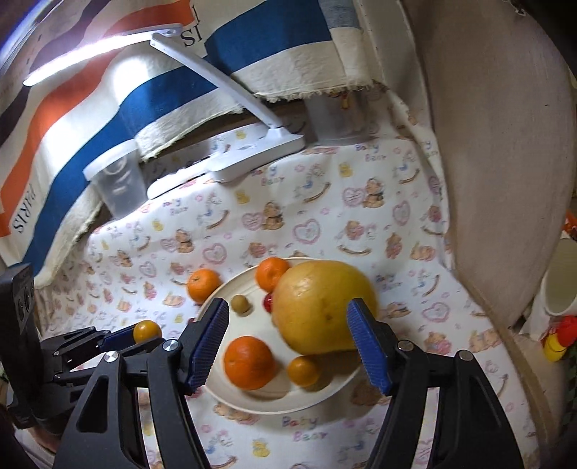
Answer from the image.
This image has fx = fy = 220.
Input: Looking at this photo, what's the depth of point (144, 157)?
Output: I'd say 27.9 cm.
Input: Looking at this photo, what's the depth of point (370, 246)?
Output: I'd say 26.3 cm.
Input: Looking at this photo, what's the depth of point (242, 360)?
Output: I'd say 15.9 cm.
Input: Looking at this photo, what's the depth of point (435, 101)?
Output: I'd say 18.5 cm.
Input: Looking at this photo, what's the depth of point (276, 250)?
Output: I'd say 29.9 cm.
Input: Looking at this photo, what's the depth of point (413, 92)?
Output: I'd say 21.8 cm.
